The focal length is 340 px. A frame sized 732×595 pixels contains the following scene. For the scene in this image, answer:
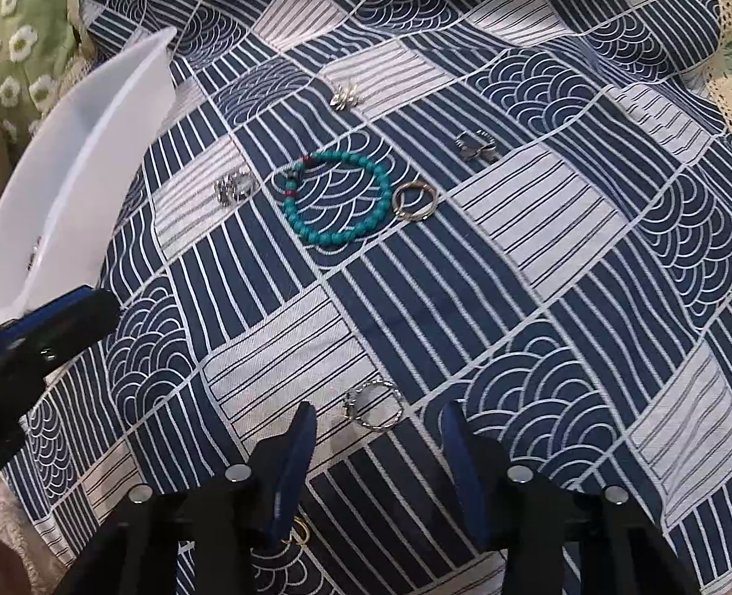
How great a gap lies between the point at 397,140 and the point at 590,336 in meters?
0.147

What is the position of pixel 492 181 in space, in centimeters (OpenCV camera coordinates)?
(6.6, -6.3, 16.6)

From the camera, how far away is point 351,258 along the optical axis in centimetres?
16.4

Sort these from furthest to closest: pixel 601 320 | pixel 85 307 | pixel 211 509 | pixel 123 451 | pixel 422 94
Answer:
1. pixel 422 94
2. pixel 123 451
3. pixel 601 320
4. pixel 85 307
5. pixel 211 509

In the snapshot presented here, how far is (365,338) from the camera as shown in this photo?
150 mm

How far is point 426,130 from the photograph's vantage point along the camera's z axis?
0.185 m

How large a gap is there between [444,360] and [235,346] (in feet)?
0.328

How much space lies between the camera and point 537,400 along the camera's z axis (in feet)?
0.420

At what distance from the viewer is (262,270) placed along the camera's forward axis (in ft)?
0.557

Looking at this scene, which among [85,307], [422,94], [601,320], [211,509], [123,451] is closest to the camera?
[211,509]

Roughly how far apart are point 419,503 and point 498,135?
19.8cm

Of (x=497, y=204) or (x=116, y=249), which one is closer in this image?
(x=497, y=204)

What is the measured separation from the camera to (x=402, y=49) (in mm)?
216

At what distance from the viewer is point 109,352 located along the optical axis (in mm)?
174

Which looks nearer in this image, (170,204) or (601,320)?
(601,320)

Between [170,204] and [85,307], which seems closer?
[85,307]

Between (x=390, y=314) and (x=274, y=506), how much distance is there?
98mm

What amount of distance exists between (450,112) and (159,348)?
0.731ft

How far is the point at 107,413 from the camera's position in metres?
0.161

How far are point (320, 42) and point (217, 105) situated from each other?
0.104 m

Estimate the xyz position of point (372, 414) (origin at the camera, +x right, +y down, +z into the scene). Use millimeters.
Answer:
(3, 49, 139)

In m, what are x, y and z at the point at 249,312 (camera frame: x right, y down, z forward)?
(-0.058, 0.007, 0.164)

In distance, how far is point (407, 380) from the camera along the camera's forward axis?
141 millimetres
